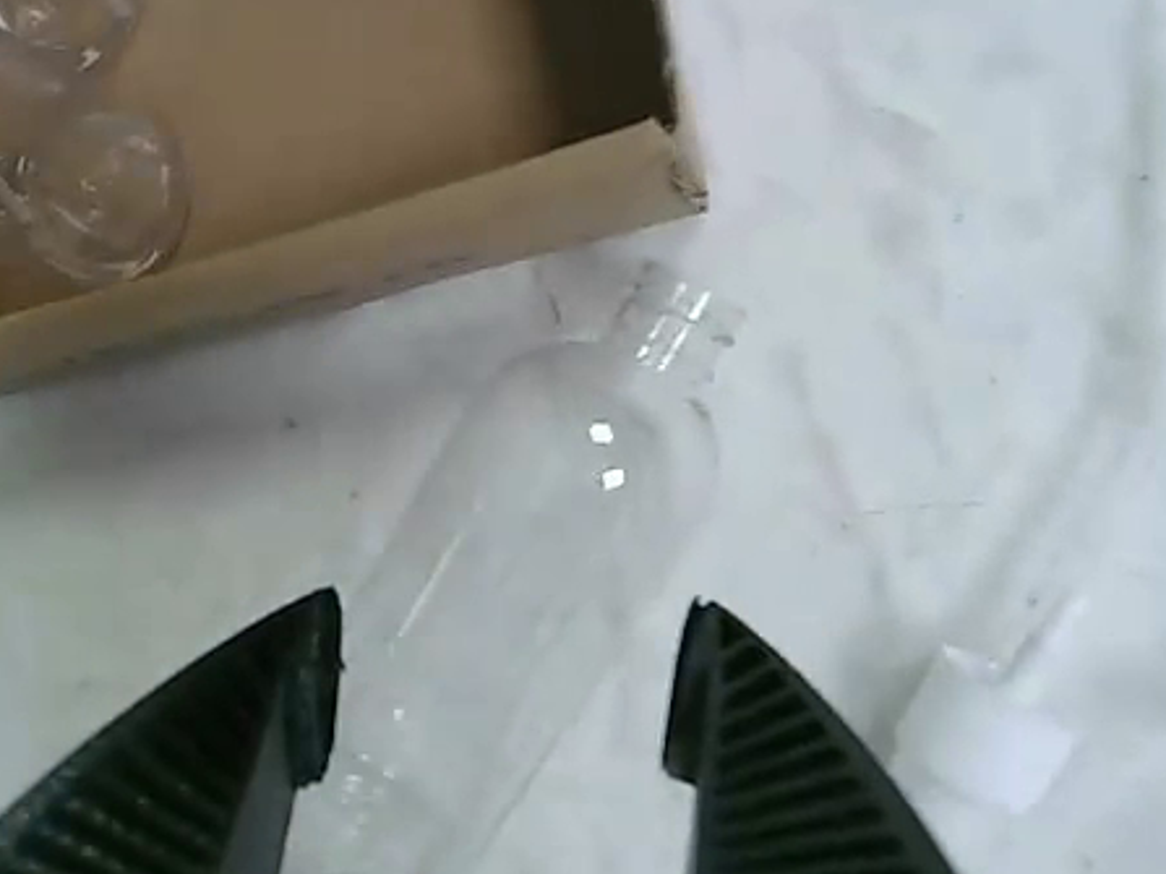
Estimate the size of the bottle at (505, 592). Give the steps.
True size ≈ 13.0 cm
Endpoints: (329, 870), (698, 291)
Size in pixels = sqrt((698 - 329)^2 + (870 - 291)^2) = 687 px
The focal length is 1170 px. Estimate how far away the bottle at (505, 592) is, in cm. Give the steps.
Depth = focal length * true size / size in pixels = 1170 * 13.0 / 687 = 22.1 cm
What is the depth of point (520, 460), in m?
0.21
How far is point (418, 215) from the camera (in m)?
0.16
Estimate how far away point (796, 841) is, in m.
0.10
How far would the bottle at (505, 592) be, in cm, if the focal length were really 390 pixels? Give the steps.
Depth = focal length * true size / size in pixels = 390 * 13.0 / 687 = 7.4 cm
